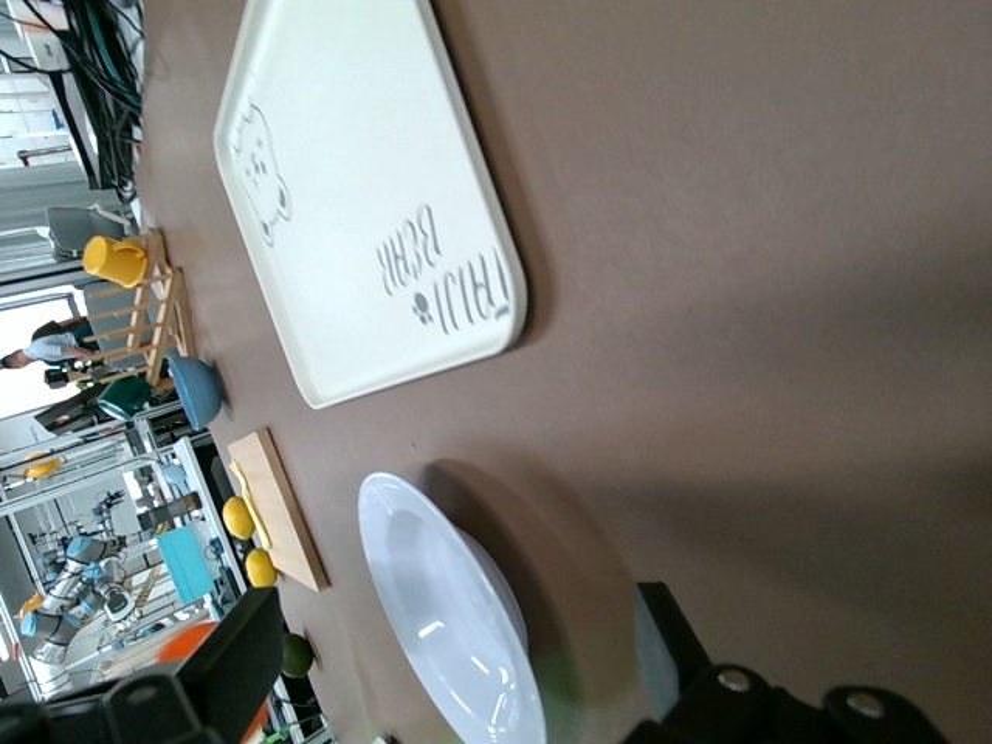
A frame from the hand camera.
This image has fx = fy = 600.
In this photo, is the plate at [442, 622] on the right or the left side of the gripper? -> left
Tell me: right or left, which direction moves the gripper toward the tray at [363, 200]? -> left
For reaching the tray at [363, 200], does the plate at [442, 622] go up or down in the picture? -> up
